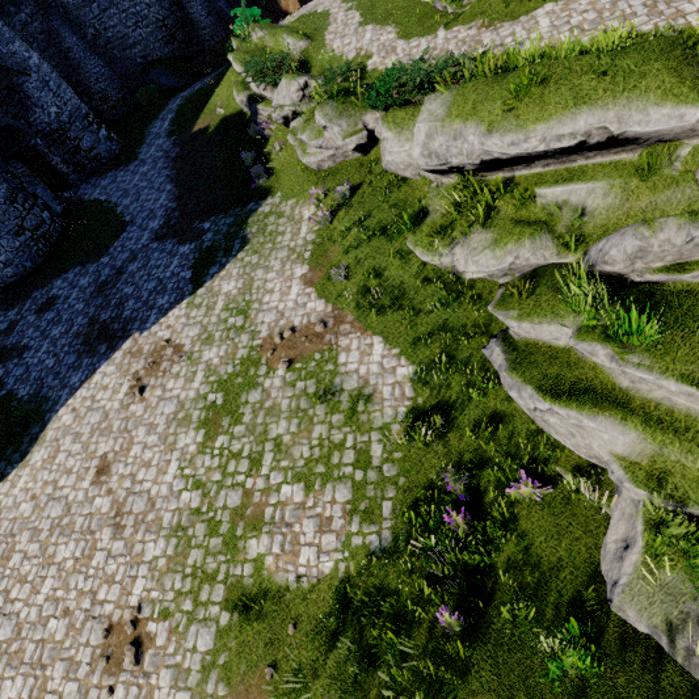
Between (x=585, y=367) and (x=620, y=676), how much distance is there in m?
4.38

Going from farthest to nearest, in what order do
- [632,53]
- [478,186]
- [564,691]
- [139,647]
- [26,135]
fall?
1. [26,135]
2. [478,186]
3. [139,647]
4. [632,53]
5. [564,691]

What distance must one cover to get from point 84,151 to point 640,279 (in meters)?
29.4

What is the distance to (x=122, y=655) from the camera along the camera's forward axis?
28.9ft

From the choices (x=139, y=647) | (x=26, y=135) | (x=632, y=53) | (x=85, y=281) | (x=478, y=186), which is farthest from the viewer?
(x=26, y=135)

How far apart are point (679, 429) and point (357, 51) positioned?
17.5 metres

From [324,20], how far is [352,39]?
3934mm

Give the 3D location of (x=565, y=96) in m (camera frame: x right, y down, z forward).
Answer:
(4.32, -5.02, 8.33)

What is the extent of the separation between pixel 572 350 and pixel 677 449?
2.34 m

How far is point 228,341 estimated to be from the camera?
1311cm

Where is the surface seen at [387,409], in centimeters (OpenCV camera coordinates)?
(92, 145, 991)

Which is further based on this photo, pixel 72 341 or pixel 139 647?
pixel 72 341

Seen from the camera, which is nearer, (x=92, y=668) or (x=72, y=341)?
(x=92, y=668)

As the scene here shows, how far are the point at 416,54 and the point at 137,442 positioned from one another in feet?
50.8

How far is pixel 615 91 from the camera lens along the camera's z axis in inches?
306

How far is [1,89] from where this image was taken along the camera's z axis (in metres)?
21.4

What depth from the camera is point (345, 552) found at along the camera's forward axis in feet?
27.4

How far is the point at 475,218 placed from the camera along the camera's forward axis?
10.9m

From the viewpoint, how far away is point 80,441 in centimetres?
1286

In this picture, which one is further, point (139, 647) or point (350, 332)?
point (350, 332)

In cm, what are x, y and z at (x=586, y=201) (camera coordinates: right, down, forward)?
(513, -318, 895)

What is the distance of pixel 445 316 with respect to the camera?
10.9 meters

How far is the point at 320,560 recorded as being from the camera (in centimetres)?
847
